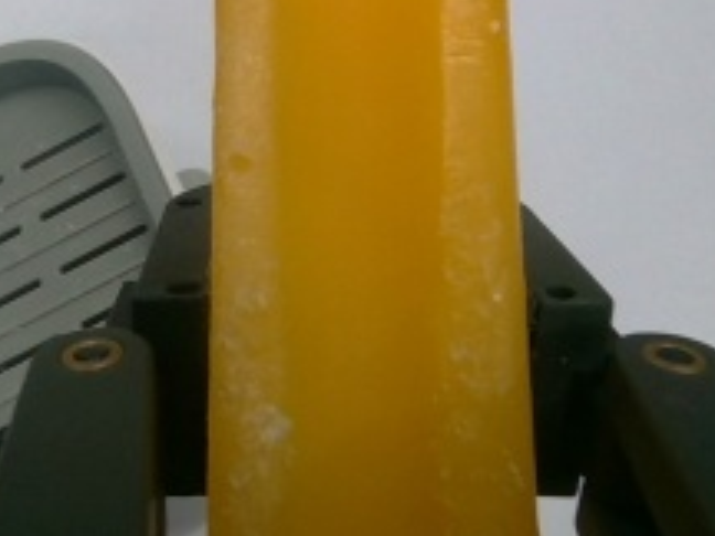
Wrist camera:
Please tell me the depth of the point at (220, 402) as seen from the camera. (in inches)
2.8 inches
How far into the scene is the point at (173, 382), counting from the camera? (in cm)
8.3 centimetres
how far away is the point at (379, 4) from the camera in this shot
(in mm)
77 millimetres
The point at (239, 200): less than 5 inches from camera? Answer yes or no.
yes
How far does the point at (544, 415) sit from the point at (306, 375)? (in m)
0.031 metres
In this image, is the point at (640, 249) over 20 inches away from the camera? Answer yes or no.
no
